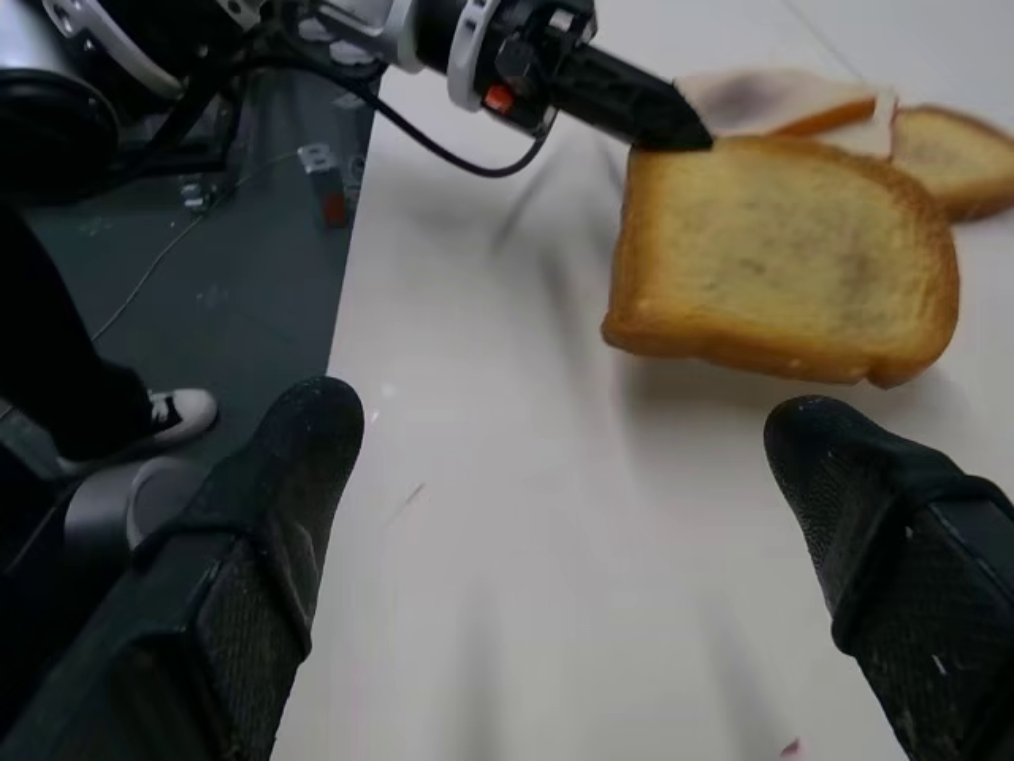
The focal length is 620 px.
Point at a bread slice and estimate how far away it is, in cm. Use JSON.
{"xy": [786, 257], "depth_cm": 26.1}
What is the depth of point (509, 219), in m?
0.366
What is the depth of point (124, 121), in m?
0.298
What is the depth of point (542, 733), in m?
0.192
